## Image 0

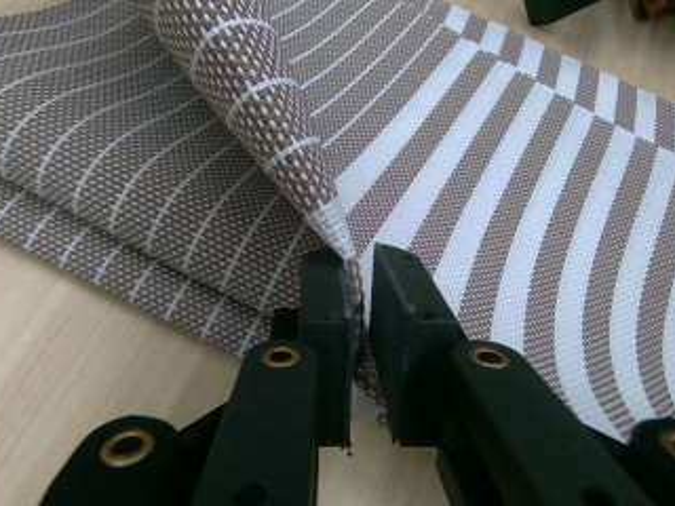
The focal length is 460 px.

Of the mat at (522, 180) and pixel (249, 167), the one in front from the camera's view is pixel (249, 167).
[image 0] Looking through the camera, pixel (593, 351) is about 17 cm away.
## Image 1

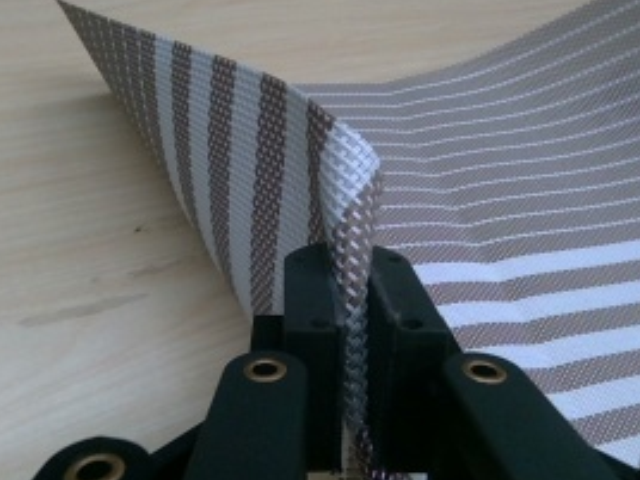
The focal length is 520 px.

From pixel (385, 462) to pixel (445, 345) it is 2 cm.
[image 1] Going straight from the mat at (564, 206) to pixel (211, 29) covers 25 cm.
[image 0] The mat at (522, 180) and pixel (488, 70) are 7 cm apart.
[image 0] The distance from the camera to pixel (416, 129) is 20 cm.
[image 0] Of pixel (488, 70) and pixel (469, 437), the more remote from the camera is pixel (488, 70).
